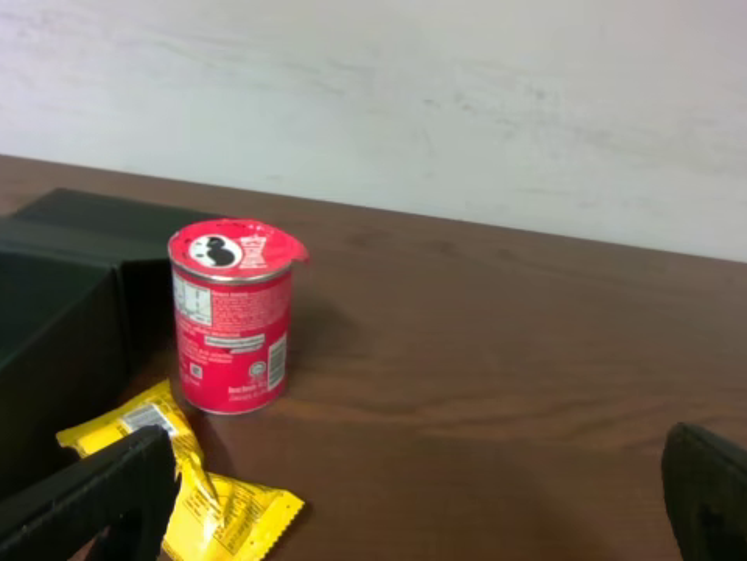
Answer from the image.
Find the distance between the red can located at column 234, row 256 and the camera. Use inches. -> 11
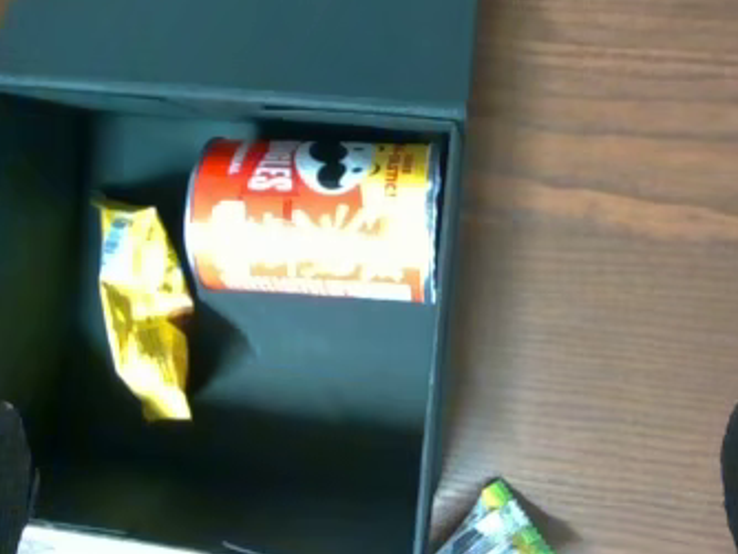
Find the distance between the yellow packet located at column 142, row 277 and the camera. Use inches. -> 13
